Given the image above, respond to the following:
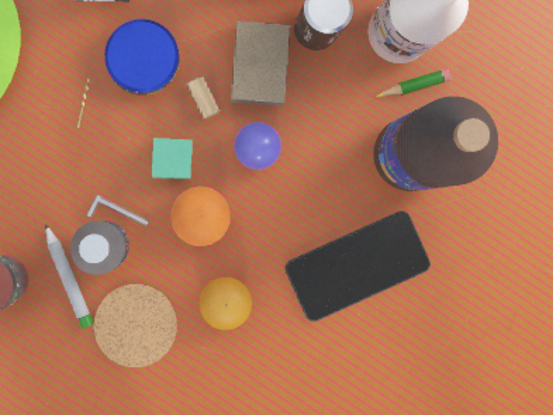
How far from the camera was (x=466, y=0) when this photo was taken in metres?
1.170

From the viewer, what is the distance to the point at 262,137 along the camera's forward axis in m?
1.297

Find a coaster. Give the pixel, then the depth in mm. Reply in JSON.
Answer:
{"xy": [135, 325], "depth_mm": 1334}

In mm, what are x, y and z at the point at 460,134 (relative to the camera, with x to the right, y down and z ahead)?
(168, -67, 1051)

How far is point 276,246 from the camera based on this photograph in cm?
135.0

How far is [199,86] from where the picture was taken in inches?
52.03

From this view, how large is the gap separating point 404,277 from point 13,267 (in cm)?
44.7

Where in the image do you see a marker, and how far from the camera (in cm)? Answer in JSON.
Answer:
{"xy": [418, 83], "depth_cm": 134.9}

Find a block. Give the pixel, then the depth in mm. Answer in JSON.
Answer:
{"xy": [172, 158], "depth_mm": 1299}

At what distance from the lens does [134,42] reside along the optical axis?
1306mm

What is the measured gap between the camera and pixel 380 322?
4.455ft

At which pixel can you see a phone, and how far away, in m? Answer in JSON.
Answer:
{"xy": [358, 266], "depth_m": 1.348}

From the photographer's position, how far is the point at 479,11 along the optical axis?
1.370m

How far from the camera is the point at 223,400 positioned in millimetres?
1344

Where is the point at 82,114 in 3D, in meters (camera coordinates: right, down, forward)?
(-0.226, -0.108, 1.333)
